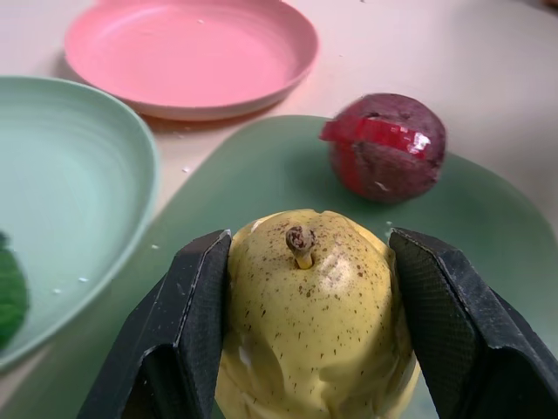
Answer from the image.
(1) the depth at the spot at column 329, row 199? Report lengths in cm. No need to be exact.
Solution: That's 20 centimeters.
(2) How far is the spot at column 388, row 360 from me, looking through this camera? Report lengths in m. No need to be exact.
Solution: Close to 0.08 meters.
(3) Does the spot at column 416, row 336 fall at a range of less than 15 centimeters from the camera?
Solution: Yes.
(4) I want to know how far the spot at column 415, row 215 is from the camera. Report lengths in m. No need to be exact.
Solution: Roughly 0.19 meters.
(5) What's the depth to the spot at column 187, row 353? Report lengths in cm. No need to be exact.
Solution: Somewhere near 6 centimeters.
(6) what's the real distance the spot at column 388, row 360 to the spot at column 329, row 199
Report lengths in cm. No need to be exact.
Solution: I get 12 centimeters.
